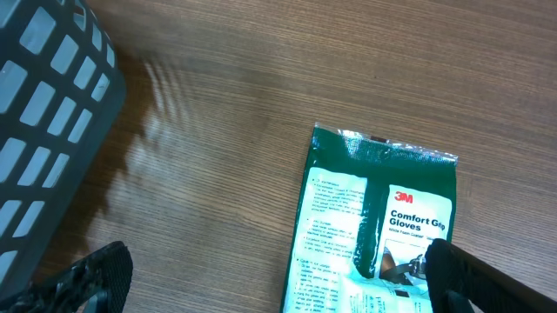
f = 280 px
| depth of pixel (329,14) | 30.3 centimeters |
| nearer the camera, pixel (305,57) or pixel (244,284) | pixel (244,284) |
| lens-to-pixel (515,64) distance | 29.5 centimeters |
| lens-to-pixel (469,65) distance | 29.3 centimeters |
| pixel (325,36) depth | 29.7 centimeters |
